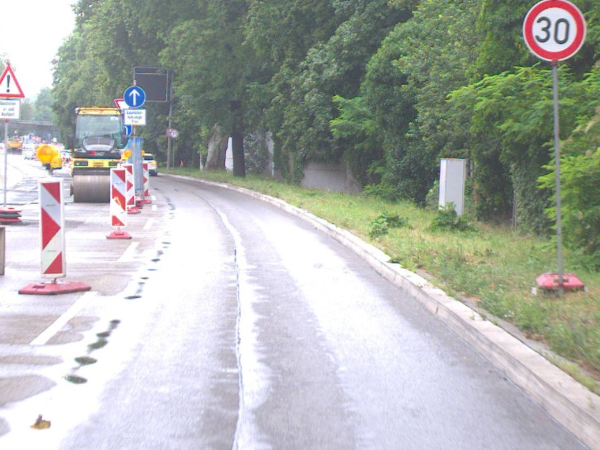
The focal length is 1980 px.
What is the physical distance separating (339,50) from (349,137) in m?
3.13

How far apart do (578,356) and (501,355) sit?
3.85 feet

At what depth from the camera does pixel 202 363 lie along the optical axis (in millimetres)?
14452

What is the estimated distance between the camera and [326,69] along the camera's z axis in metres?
65.8

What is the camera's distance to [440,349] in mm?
15726

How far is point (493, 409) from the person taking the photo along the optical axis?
1208cm

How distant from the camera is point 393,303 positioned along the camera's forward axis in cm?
2017

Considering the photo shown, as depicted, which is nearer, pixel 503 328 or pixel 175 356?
pixel 175 356

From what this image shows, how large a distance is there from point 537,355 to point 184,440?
3896mm

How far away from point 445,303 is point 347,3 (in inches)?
1952

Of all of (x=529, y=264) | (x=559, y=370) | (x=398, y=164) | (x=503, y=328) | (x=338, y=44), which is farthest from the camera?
(x=338, y=44)

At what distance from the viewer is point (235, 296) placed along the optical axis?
20719mm

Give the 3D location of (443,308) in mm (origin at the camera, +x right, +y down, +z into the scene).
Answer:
(1424, 826, 19649)

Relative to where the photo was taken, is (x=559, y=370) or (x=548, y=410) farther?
(x=559, y=370)

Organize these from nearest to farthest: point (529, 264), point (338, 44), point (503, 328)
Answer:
point (503, 328) → point (529, 264) → point (338, 44)

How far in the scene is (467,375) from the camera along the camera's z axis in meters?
13.9

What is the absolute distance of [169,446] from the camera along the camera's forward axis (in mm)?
10295

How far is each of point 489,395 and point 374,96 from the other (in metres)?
49.7

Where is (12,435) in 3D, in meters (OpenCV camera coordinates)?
(-1.54, 1.12, 10.62)

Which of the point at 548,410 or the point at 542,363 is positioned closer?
the point at 548,410

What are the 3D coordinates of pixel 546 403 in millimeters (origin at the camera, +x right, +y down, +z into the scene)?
(1544, 1112, 12418)

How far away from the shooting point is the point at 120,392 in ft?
41.7

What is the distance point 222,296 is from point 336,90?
4386cm
